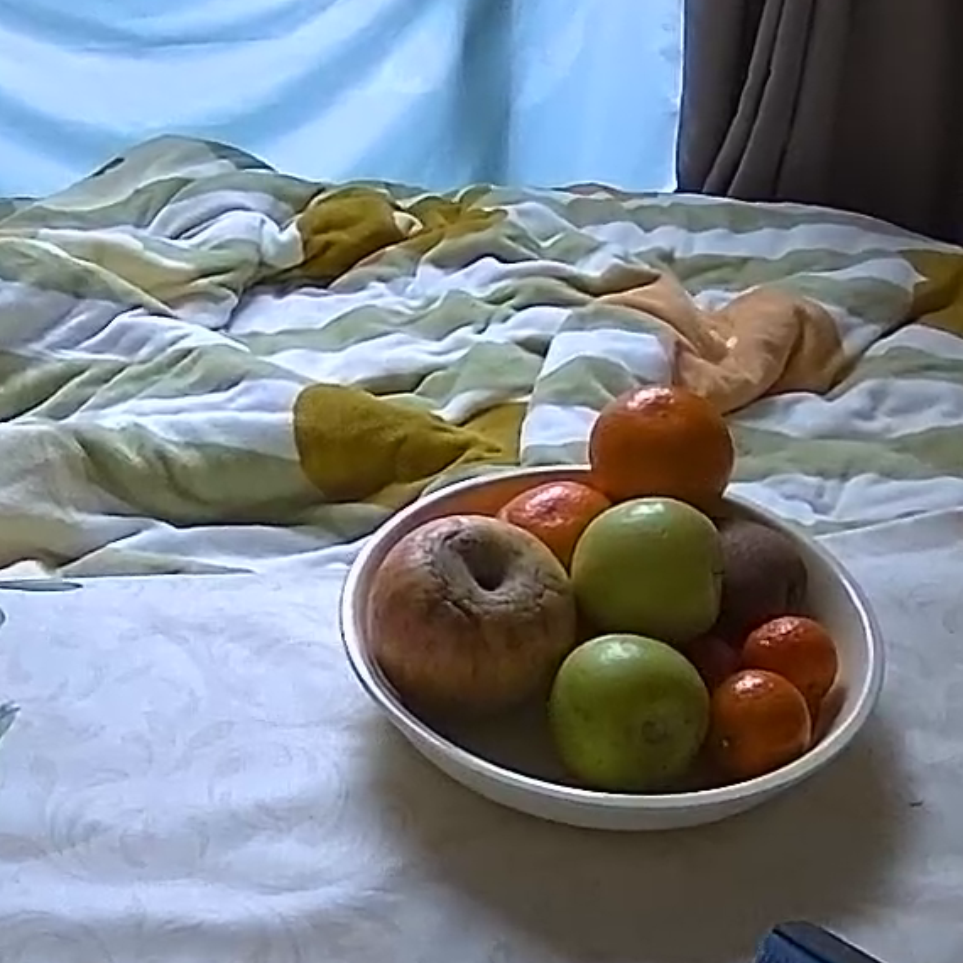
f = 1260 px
Query: From the camera's view, to catch the wrinkled brown apple before it topples sideways into the large orange at 661,446, put the support on its left or right side?
Result: right
Query: From the viewpoint of someone facing the lens, which side is the large orange at 661,446 on when compared to the wrinkled brown apple, left or right?
Result: left
Query: Suppose the wrist-camera picture is spun 180 degrees. Of the wrinkled brown apple or the large orange at 661,446, which ends up closer to the image's bottom?
Result: the large orange
